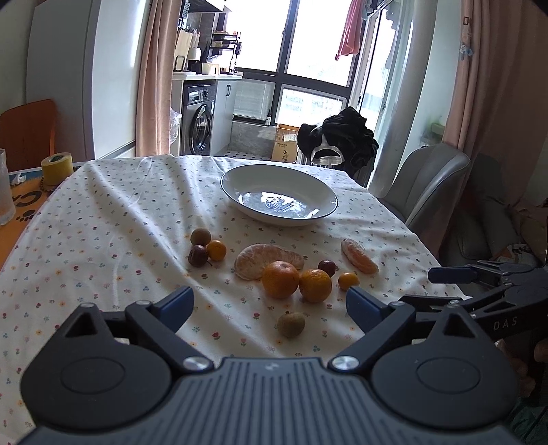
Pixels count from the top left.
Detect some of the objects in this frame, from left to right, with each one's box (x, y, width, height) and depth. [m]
1. washing machine: [179, 81, 37, 74]; 1.751 m
2. small orange tomato: [207, 240, 20, 21]; 0.313 m
3. white bowl: [221, 164, 117, 63]; 0.488 m
4. peeled citrus segment: [234, 244, 70, 36]; 0.306 m
5. cardboard box: [271, 124, 28, 39]; 2.566 m
6. small orange tomato: [338, 272, 22, 19]; 0.308 m
7. peeled citrus segment: [341, 238, 38, 37]; 0.352 m
8. gray chair: [379, 143, 91, 96]; 1.074 m

